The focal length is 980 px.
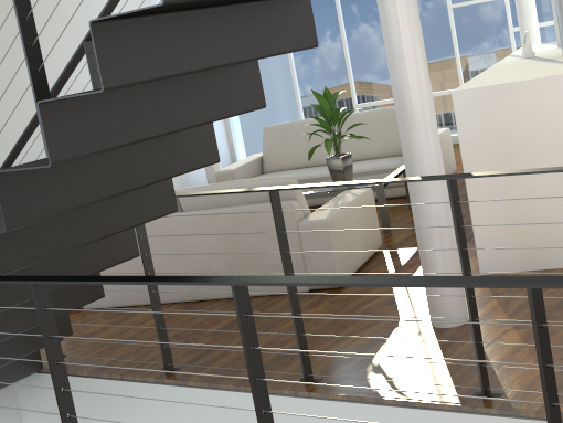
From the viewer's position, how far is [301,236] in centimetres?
464

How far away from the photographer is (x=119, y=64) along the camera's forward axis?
7.75 ft

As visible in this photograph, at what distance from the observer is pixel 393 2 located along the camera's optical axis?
3.59 m

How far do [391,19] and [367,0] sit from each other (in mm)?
5364

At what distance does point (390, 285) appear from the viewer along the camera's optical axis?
1.90m

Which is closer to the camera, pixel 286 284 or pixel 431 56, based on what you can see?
pixel 286 284

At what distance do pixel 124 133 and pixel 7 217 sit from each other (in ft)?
1.28

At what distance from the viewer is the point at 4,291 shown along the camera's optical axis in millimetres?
3253

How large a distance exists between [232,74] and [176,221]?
1.89m

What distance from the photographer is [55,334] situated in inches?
103

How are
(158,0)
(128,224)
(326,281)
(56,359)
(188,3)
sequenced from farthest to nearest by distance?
(158,0), (128,224), (56,359), (188,3), (326,281)

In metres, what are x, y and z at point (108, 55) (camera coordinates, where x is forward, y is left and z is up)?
(2.33, 0.41, 0.37)

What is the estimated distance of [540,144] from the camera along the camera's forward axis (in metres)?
4.22

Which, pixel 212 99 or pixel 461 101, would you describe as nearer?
pixel 212 99

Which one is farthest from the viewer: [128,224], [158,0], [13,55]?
[158,0]

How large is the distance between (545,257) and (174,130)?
6.98 ft

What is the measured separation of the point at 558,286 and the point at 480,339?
141 cm

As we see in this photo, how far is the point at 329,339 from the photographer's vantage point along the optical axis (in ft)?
12.9

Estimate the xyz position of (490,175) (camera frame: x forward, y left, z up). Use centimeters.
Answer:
(287, -61, 11)

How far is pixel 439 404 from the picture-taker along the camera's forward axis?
3.10 metres

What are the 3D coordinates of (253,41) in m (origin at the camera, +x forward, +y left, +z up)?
(2.77, 0.08, 0.48)

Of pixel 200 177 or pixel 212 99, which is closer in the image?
pixel 212 99

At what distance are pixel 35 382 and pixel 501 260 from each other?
213cm
